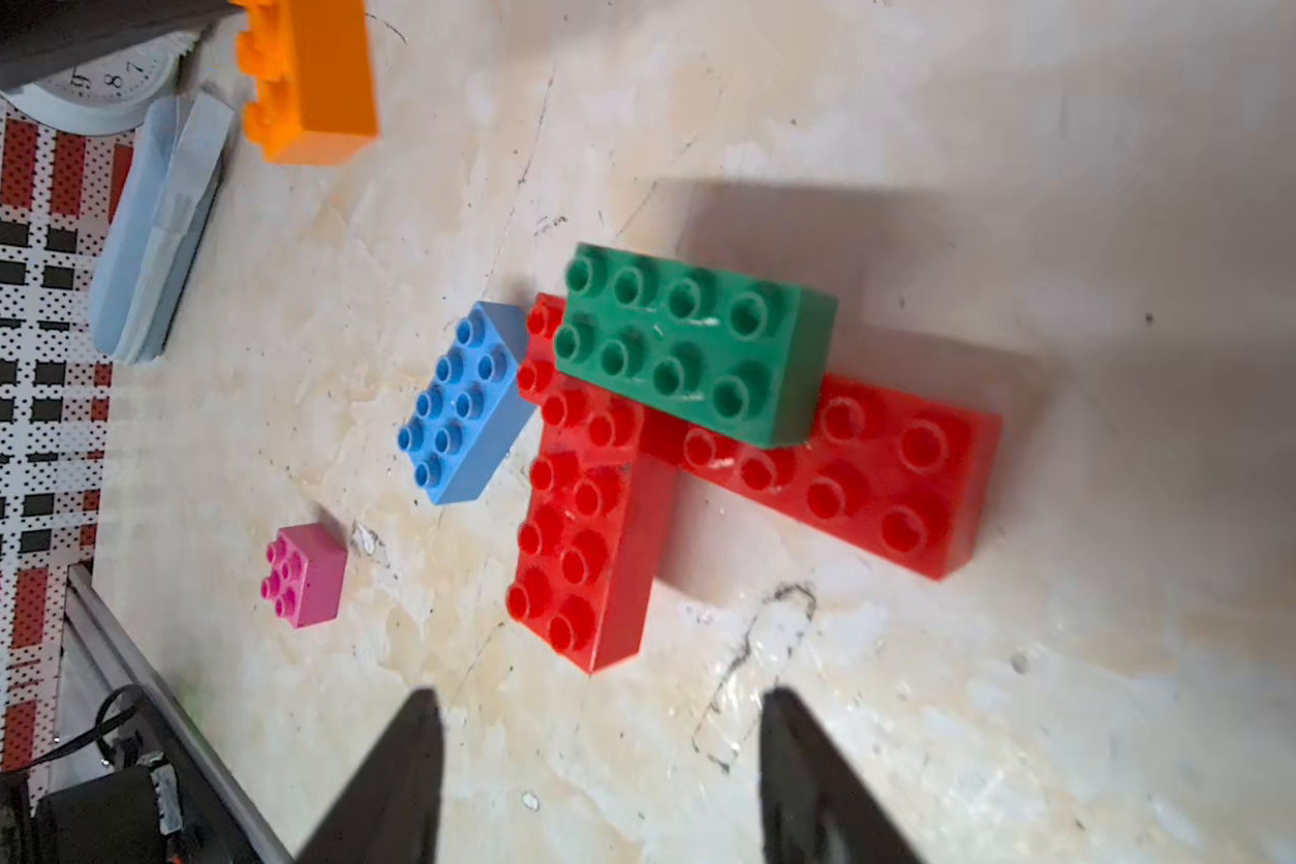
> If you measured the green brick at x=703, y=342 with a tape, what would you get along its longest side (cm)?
approximately 6.2 centimeters
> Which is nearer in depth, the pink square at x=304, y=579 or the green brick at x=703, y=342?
the green brick
